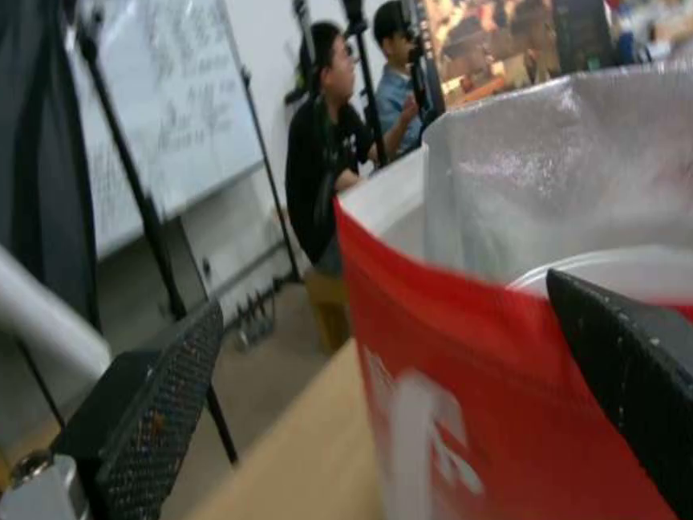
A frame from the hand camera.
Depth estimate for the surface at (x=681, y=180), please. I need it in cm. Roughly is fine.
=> Approximately 30 centimetres
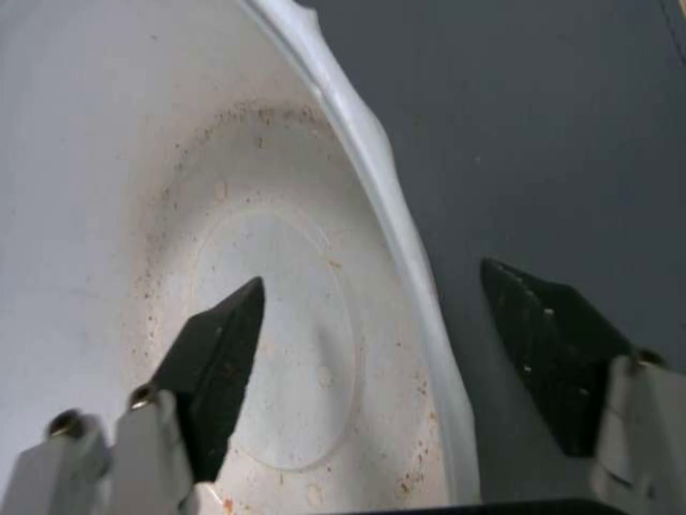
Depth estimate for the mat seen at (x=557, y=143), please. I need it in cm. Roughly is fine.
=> Approximately 14 centimetres
